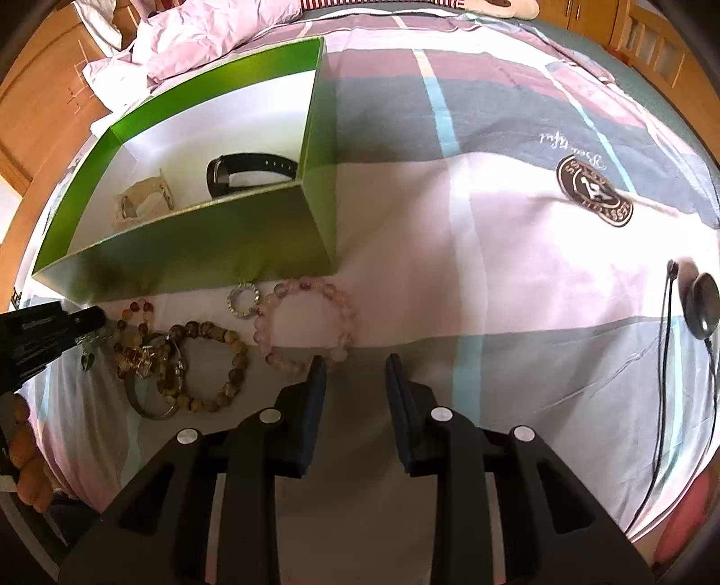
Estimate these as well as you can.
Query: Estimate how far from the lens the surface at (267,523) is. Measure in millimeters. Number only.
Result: 40
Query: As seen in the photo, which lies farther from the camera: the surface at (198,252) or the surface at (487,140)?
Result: surface at (487,140)
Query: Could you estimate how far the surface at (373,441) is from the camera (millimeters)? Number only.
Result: 119
